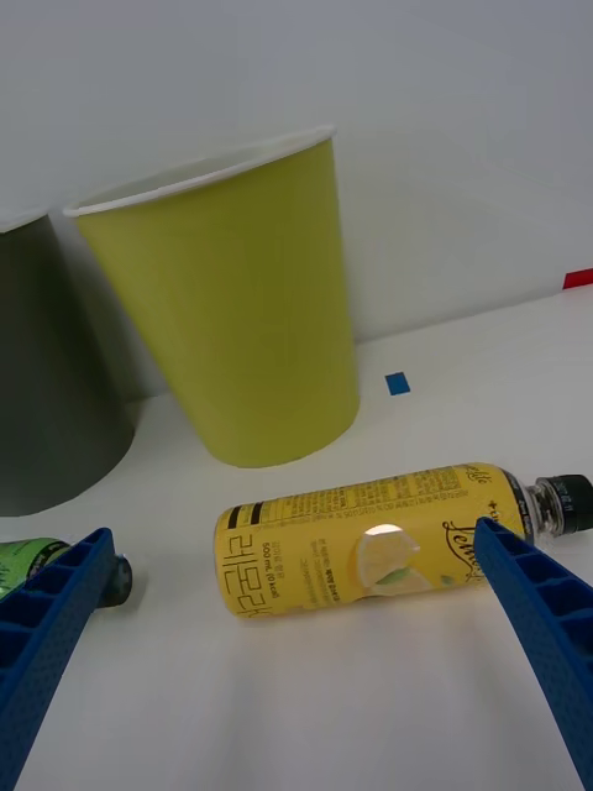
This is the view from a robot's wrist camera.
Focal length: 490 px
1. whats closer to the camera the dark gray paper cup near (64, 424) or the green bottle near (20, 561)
the green bottle
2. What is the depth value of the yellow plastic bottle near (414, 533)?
248 mm
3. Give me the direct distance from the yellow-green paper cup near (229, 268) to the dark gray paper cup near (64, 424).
221 mm
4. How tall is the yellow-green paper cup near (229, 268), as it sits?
230 mm
